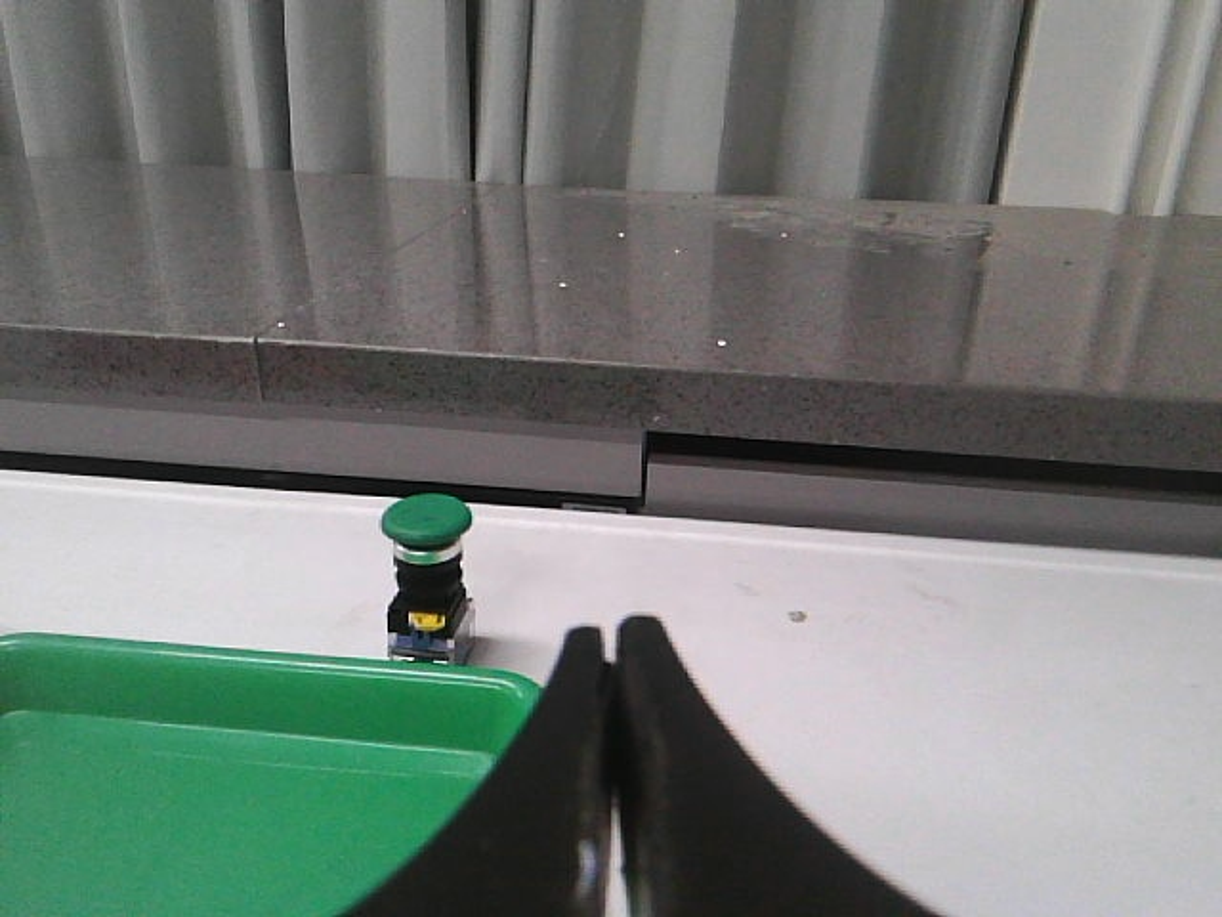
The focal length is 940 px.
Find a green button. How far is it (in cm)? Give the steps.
Position in the image: (426, 520)
Opposite edges: (382, 520), (470, 520)
Apparent span = 470 − 382 = 88 px
Real span ≈ 3.6 cm
Distance = focal length × real span ÷ apparent span = 940 × 3.6 ÷ 88 = 38.5 cm
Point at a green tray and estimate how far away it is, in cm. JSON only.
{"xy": [180, 778], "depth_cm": 36.0}
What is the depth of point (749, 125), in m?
0.956
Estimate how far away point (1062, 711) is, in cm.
41.4
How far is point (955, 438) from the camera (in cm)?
51.2
